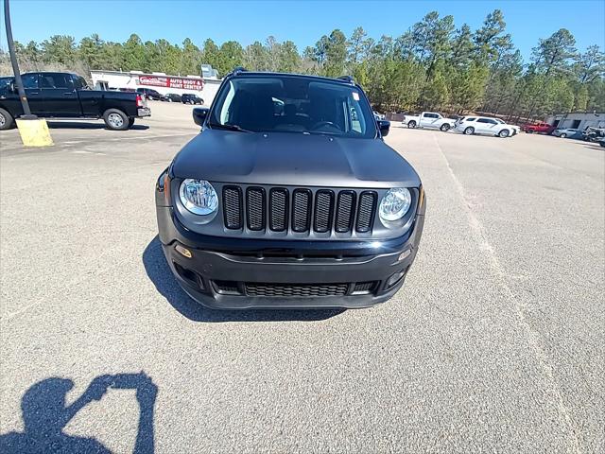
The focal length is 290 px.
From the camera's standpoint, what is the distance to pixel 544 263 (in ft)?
11.7

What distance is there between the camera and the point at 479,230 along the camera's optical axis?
4.43m

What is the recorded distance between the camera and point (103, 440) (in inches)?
59.0

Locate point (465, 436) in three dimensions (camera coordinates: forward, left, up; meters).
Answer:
(1.63, -0.91, -1.17)

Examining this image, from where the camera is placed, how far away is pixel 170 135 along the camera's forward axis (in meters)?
12.5

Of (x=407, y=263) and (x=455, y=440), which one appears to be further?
(x=407, y=263)

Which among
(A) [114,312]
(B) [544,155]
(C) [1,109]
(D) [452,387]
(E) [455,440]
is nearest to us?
(E) [455,440]

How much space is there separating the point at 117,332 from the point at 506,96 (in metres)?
85.6

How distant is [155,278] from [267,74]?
8.66 feet

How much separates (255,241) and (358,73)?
65.8 m

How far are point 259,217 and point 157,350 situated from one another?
1206 millimetres

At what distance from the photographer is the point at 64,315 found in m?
2.28

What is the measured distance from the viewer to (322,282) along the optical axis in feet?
6.11

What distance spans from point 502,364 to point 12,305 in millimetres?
3804

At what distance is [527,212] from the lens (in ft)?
17.9

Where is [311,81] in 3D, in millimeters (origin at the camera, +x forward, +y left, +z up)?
(3434, -106, 1712)

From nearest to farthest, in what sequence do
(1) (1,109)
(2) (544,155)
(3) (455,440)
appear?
(3) (455,440), (1) (1,109), (2) (544,155)

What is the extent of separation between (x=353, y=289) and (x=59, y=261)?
298 centimetres

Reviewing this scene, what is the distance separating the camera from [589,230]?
4.76 m

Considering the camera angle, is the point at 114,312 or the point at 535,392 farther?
the point at 114,312

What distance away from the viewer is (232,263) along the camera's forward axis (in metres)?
1.76

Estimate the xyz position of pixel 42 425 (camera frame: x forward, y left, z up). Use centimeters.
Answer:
(154, 138, -105)

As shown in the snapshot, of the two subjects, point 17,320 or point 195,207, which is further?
point 17,320
